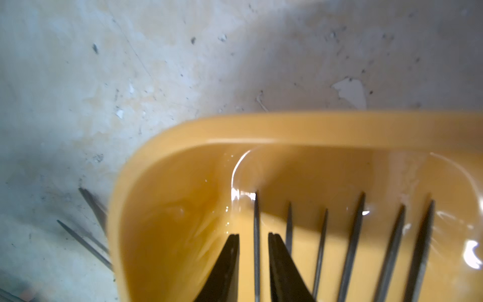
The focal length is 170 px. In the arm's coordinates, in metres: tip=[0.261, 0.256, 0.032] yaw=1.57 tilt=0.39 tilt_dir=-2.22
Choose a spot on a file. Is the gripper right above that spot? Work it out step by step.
File: pixel (256, 214)
Where the gripper would land: (249, 243)
Gap right in the image ≈ -0.001 m
Gap up in the image ≈ 0.005 m
Image right, in the arm's axes = (cos(yaw), sin(yaw)) = (cos(1.57), sin(1.57)) = (0.001, 1.000)
Image up, in the arm's axes = (-sin(yaw), cos(yaw)) = (-1.000, 0.001)
Move = gap right · image right + gap up · image up = -0.001 · (0.001, 1.000) + 0.005 · (-1.000, 0.001) = (-0.005, -0.001) m
Target = tip + move = (0.261, 0.256) + (-0.005, -0.001) = (0.256, 0.255) m
Distance to move = √((-0.005)² + (-0.001)²) = 0.005 m
Lined up (within 0.02 m)? 0.005 < 0.02, so yes
